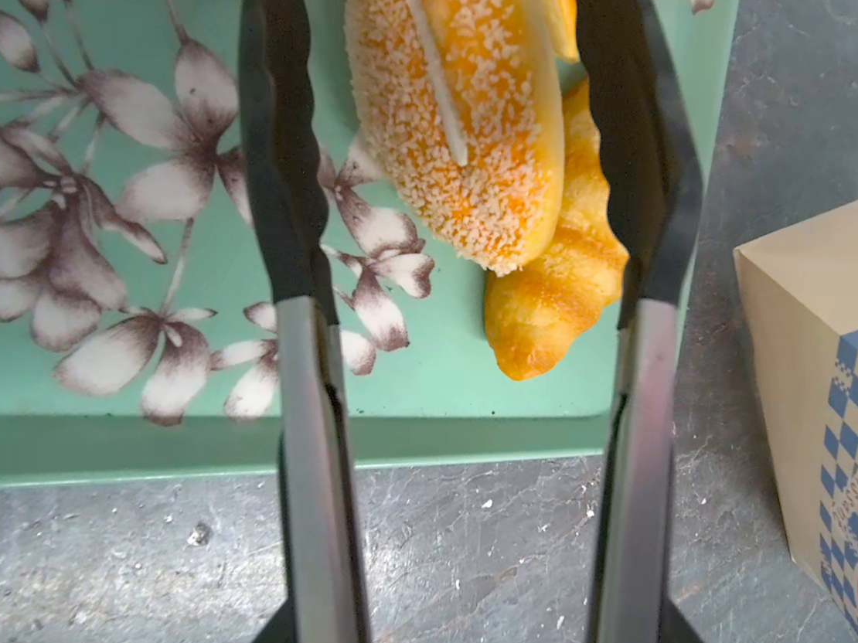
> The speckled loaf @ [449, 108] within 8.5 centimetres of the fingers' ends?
Nope.
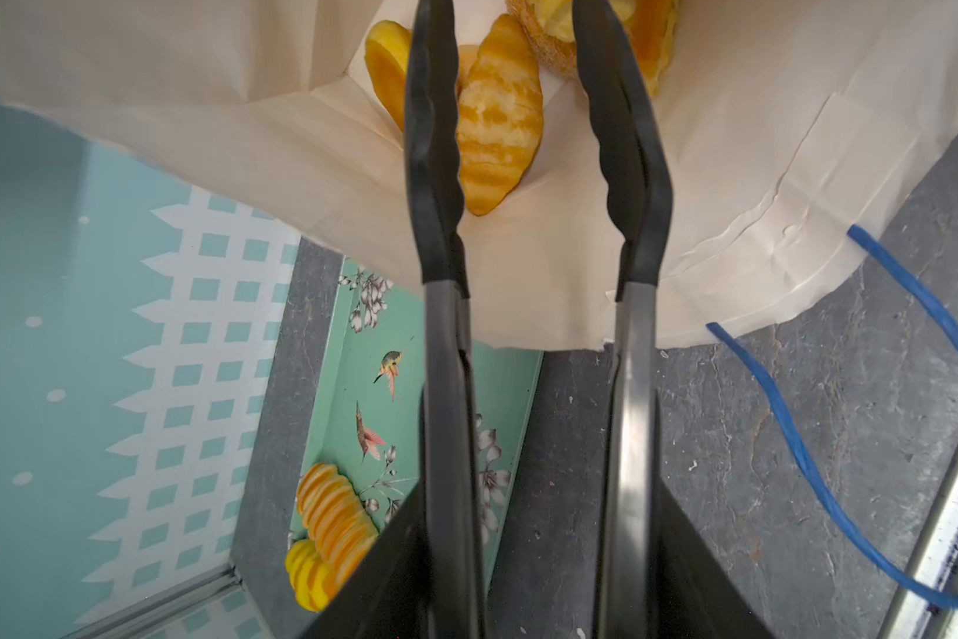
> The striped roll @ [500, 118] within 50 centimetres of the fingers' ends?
Yep.
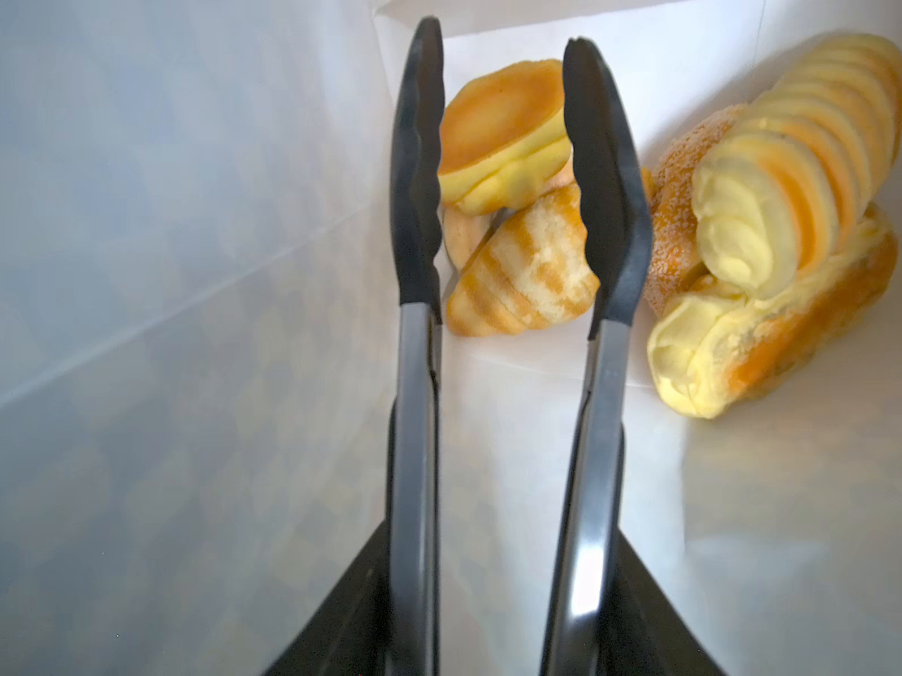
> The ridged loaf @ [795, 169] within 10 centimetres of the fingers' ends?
Nope.
